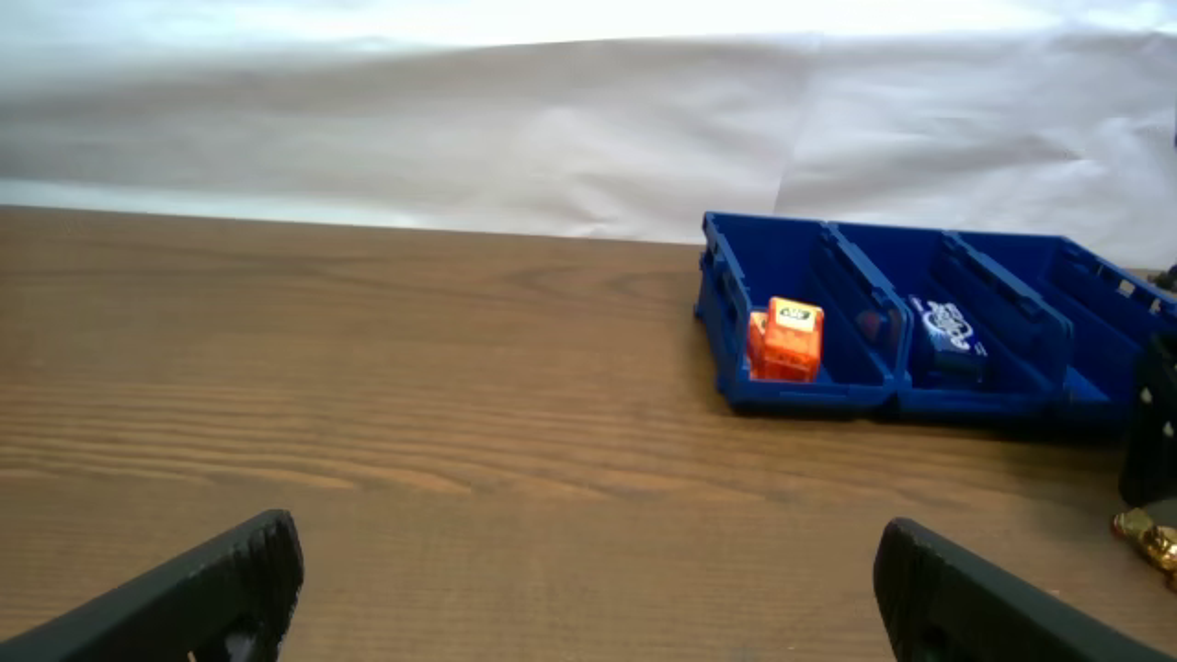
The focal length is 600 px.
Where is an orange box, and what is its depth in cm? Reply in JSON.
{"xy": [795, 324], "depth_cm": 39.9}
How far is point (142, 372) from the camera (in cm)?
39.4
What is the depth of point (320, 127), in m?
0.571
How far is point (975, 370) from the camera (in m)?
0.392
